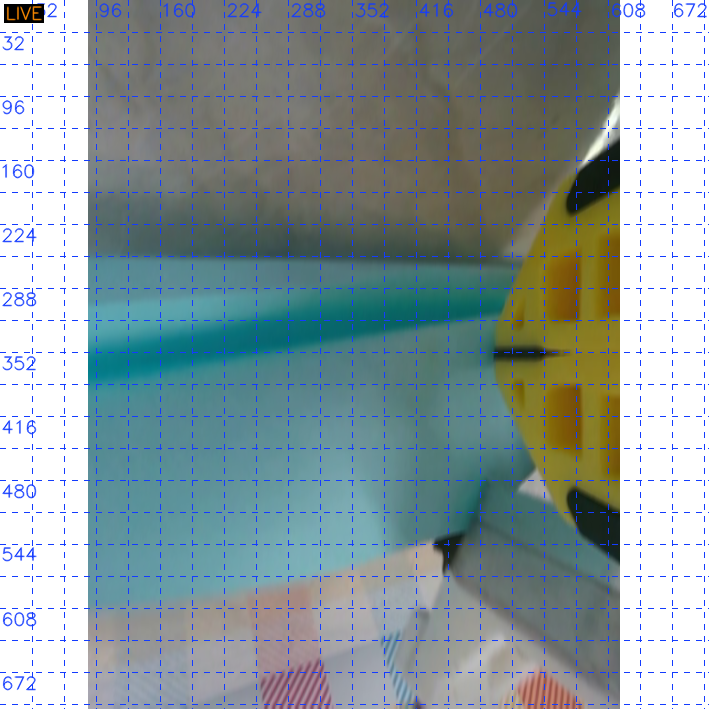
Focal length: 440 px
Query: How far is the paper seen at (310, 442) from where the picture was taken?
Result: about 3.3 inches
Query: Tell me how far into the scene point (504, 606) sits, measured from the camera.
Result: about 3.2 inches
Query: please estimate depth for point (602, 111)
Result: about 3.0 inches
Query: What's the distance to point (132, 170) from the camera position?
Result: about 2.4 inches
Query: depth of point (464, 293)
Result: about 3.7 inches
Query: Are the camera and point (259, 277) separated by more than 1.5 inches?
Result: yes
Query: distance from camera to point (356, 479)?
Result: about 3.5 inches
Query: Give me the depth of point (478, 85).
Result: about 2.6 inches
